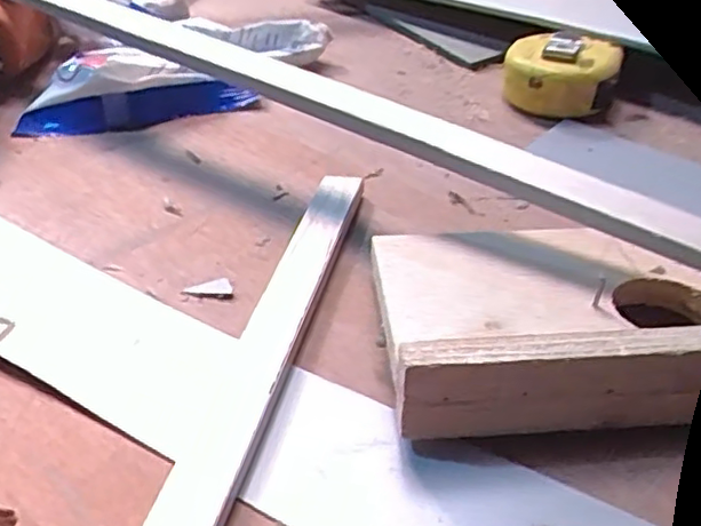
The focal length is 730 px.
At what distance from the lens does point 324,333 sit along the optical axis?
0.928ft

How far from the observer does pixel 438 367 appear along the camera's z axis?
22.0 centimetres

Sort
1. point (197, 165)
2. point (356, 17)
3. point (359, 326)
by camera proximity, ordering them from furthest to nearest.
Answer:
point (356, 17), point (197, 165), point (359, 326)

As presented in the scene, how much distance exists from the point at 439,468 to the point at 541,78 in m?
0.257

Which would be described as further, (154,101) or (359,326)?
(154,101)

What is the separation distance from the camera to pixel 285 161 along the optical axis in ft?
1.268

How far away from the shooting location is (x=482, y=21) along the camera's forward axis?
48.7 cm

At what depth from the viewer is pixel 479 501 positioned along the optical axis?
223 mm

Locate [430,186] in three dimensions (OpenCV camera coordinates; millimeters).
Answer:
(41, -39, 367)

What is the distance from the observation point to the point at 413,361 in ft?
0.725

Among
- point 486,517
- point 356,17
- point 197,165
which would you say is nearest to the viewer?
point 486,517

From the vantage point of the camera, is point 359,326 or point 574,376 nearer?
point 574,376

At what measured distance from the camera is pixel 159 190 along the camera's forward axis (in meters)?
0.368

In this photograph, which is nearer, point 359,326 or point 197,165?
point 359,326

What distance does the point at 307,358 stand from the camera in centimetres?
27.2

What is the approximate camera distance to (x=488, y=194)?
357 millimetres

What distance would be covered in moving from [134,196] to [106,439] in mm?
153

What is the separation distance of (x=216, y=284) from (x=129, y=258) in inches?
1.83

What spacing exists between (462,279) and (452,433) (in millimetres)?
64

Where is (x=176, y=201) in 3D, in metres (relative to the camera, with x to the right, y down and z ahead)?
(-0.086, -0.030, 0.359)

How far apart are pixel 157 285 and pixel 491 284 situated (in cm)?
14.0

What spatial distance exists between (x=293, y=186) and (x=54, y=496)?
0.619 ft

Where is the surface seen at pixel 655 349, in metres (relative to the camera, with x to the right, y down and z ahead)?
(0.095, 0.027, 0.227)
